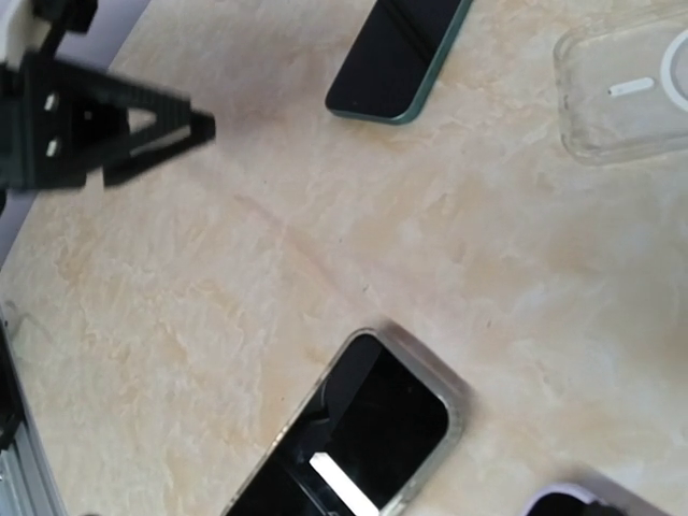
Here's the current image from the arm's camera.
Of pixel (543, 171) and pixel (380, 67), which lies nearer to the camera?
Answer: Pixel (543, 171).
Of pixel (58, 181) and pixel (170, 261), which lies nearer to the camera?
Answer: Pixel (58, 181).
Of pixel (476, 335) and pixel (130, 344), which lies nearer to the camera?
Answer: Pixel (476, 335).
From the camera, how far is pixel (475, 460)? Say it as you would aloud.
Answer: Twenty-two centimetres.
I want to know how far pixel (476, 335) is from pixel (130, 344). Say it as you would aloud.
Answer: Twenty-nine centimetres.
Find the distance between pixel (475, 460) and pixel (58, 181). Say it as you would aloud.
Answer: Twenty-two centimetres.
